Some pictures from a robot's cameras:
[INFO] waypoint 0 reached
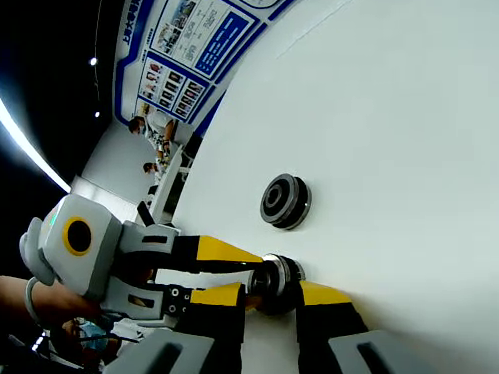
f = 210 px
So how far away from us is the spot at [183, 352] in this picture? 4.8 cm
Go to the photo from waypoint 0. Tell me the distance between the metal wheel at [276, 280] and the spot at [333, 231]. 4.7 cm
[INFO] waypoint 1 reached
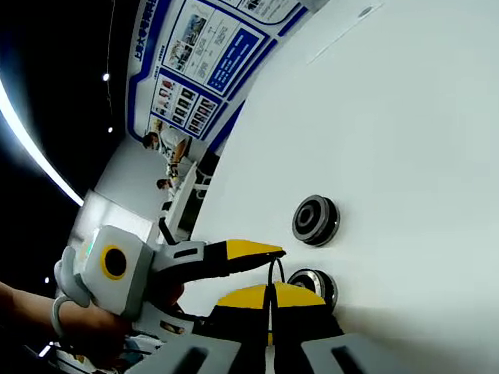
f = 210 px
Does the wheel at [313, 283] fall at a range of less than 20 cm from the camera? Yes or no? yes
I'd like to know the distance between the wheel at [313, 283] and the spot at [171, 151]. 241.9 cm
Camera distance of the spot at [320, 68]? 34.4 cm
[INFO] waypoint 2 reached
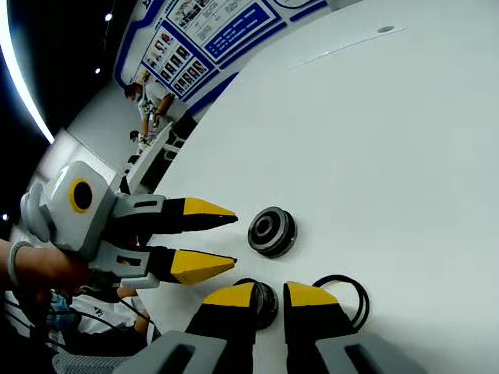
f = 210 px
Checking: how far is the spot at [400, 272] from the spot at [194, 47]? 301.2 cm
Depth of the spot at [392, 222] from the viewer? 11.8 cm
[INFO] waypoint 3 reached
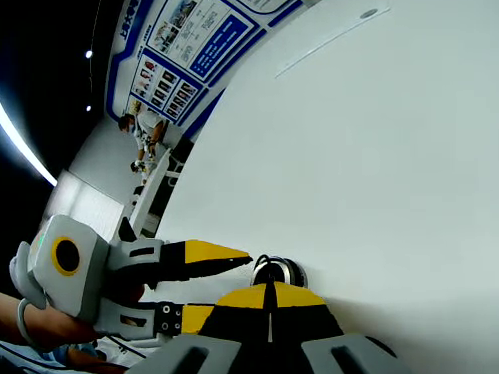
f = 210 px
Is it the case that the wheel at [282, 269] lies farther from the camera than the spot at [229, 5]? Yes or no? no
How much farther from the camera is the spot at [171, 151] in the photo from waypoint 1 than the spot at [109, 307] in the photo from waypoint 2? 172.9 cm
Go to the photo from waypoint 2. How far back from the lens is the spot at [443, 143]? 11.1 cm
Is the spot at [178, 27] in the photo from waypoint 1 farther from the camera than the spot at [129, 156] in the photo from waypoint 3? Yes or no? no
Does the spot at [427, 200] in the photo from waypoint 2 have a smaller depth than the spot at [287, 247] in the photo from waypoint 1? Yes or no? yes
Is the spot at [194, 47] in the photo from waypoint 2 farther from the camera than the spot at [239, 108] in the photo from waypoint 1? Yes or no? no
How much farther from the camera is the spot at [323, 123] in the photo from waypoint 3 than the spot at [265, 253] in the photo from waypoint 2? 3.7 cm
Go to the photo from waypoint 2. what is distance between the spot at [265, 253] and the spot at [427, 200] 13.2 cm
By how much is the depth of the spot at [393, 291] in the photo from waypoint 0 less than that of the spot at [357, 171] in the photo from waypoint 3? 7.0 cm
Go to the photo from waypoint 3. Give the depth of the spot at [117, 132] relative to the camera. 375.4 cm
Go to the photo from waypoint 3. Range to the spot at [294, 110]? 27.3 cm
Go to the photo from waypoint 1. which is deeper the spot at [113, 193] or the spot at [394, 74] the spot at [113, 193]
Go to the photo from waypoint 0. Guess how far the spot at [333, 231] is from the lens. 12.5 cm
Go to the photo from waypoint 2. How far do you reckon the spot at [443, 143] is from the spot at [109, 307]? 96.8 cm
